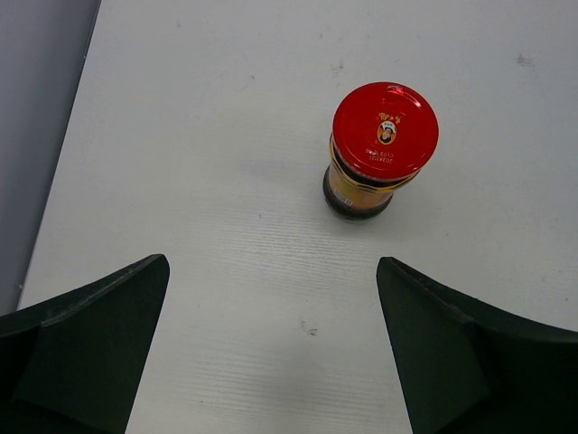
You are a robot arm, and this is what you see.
I want to know the distance between the gripper fingertips and the red lid. Measure in cm. Leave out the unit.
Answer:
11.7
